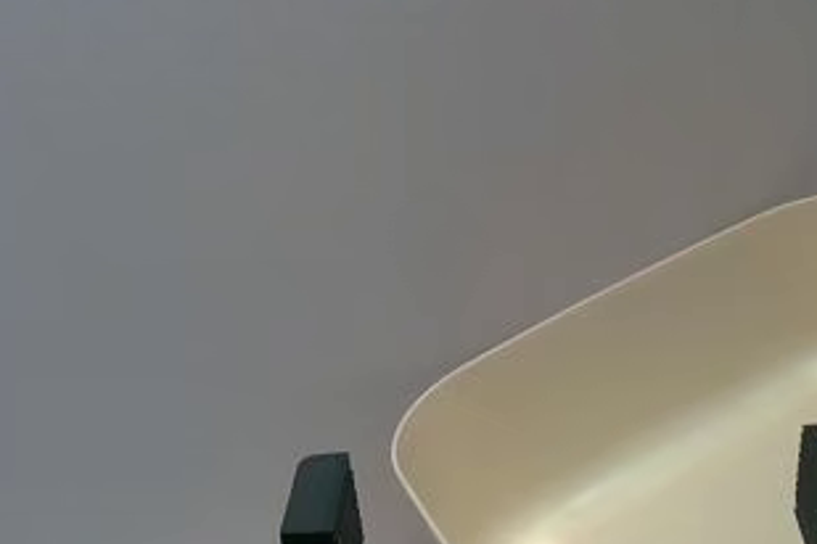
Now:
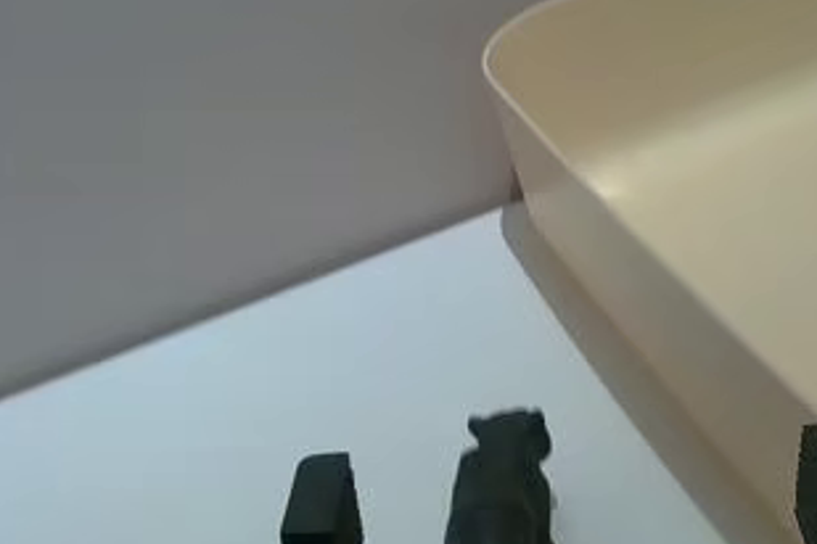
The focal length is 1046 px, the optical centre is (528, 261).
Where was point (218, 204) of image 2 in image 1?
out of view
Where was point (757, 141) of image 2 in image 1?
[689, 471]
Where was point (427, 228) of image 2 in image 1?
out of view
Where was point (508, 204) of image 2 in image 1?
out of view
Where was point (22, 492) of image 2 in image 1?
out of view
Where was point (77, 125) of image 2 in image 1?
out of view
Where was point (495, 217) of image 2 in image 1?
out of view
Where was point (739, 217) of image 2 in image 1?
out of view
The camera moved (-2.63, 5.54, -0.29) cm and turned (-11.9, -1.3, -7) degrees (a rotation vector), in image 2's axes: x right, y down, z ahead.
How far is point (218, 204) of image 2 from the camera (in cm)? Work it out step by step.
In image 1: out of view, so can't triangulate
Estimated depth ~ 39.9 cm
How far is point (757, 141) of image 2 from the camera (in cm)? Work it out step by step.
In image 1: (689, 471)
Lens distortion: small
Corrected for the turn = (689, 471) rotated by (11.9, 1.3, 7) degrees = (696, 271)
Disparity in y = 271 - 141 = 130 px
Pixels from centre = 271 - 261 = 10 px
Depth = (focal length * move down - pixels from centre * move ahead) / disparity = (1046 * 5.54 - 10 * (-0.29)) / 130 = (5794.84 - (-2.9)) / 130 = 5797.74 / 130 = 44.6 cm
